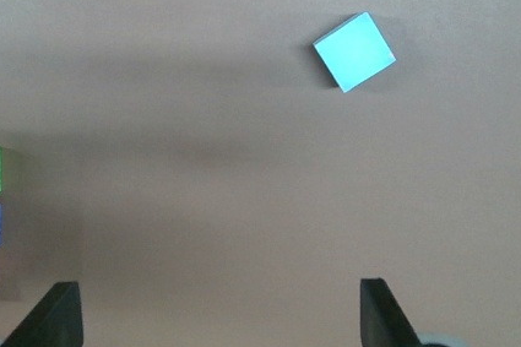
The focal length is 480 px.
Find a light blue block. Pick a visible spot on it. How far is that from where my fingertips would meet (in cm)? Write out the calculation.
Where the fingertips would meet: pixel (221, 287), depth ≈ 16.4 cm
Light blue block: pixel (353, 53), depth ≈ 47.6 cm
Forward = object depth - fingertip depth = 47.6 - 16.4 = 31.2 cm
Right of the fingertips ≈ 11.2 cm
Down from the fingertips ≈ -12.1 cm
Distance = sqrt(forward^2 + right^2 + down^2) = sqrt(31.2^2 + 11.2^2 + (-12.1)^2) = 35.3 cm
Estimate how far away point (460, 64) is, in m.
0.523
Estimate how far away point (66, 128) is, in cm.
57.7
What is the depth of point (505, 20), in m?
0.510
